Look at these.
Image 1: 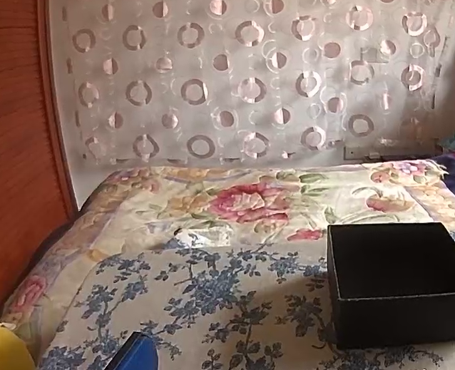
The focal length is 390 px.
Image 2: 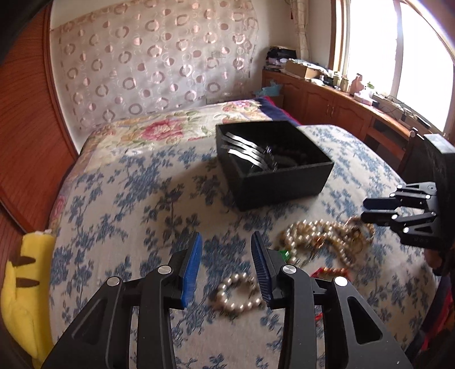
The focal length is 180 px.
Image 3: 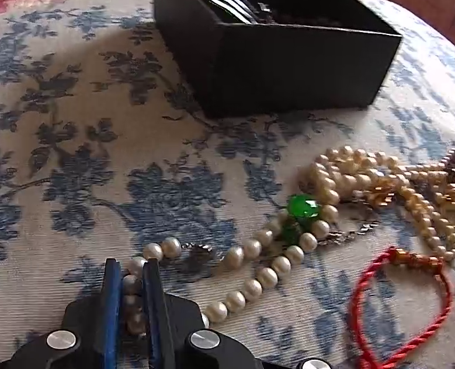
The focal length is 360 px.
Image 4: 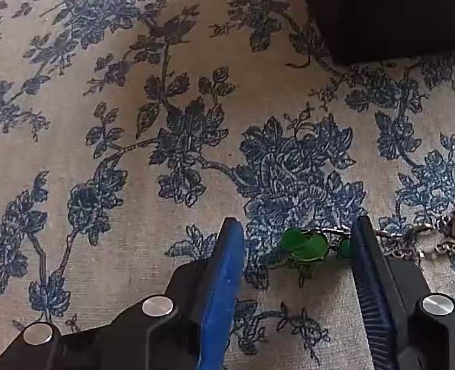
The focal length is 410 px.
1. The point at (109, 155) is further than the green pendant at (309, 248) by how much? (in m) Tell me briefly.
Estimated 0.04 meters.
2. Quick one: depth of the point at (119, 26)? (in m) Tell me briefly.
Its depth is about 0.22 meters.
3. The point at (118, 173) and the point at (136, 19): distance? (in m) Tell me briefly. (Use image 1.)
It comes to 1.00 meters.
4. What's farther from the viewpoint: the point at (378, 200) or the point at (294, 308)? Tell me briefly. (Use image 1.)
Looks like the point at (378, 200).
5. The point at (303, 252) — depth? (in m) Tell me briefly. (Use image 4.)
0.12 meters, roughly.
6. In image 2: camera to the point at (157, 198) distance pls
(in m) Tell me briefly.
That's 0.22 meters.
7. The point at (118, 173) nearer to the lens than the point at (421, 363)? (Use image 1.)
no
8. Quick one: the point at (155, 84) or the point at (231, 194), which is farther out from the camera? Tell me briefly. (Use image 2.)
Looks like the point at (155, 84).
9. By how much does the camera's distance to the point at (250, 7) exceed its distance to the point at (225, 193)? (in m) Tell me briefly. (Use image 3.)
It's 0.06 meters deeper.
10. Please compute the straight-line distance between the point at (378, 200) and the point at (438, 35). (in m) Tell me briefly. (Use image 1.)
Estimated: 1.38 meters.
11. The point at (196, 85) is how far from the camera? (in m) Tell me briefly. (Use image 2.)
1.72 meters from the camera.
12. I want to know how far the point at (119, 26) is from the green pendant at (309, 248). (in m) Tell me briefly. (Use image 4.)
Approximately 0.17 meters.
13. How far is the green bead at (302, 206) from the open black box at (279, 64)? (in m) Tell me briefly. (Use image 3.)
approx 0.07 meters
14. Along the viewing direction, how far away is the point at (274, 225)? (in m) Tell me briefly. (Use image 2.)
0.20 meters from the camera.
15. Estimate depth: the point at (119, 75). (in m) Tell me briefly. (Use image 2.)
Depth: 1.27 meters.
